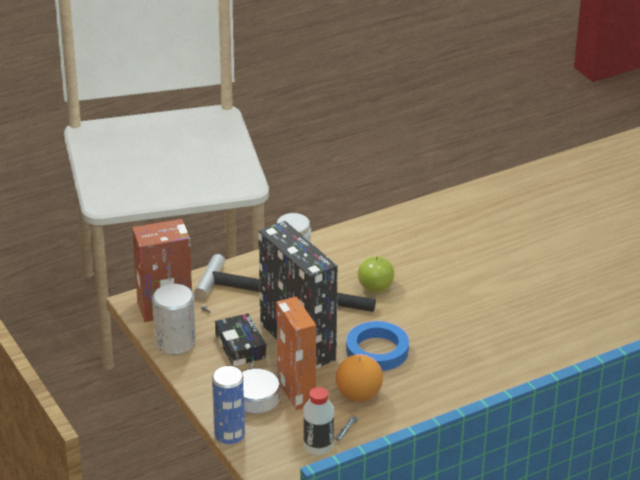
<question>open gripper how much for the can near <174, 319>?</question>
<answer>7 cm.</answer>
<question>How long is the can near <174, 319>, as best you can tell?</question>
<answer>13 cm.</answer>
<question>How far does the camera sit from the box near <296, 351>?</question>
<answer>311 cm.</answer>
